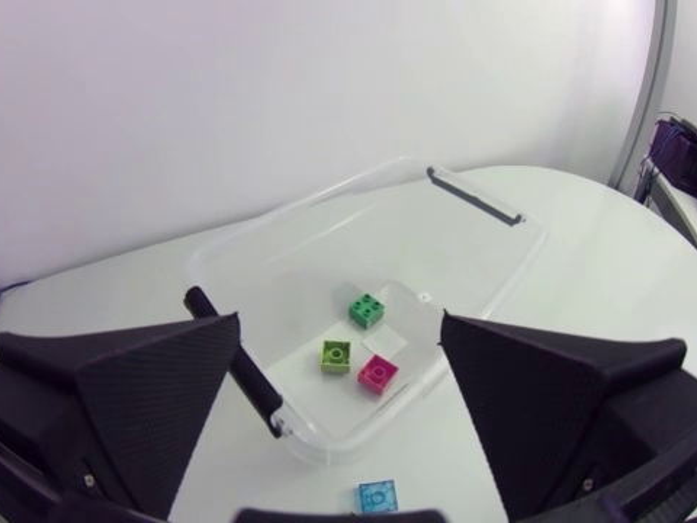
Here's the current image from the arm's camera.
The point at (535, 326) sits 40.0 centimetres from the camera.
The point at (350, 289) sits 39.8 centimetres from the camera.
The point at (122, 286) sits 43.3 centimetres from the camera.
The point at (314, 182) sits 57.8 centimetres from the camera.
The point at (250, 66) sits 39.5 centimetres from the camera.
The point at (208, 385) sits 8.2 centimetres from the camera.
